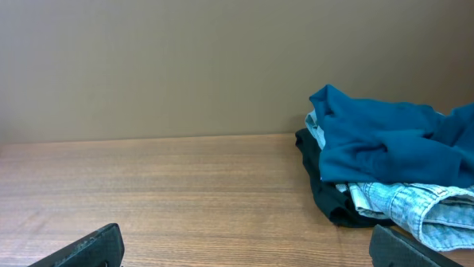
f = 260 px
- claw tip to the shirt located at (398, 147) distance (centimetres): 26.6
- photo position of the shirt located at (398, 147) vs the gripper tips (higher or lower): higher
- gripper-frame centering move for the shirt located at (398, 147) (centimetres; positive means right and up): [16.8, -5.8]
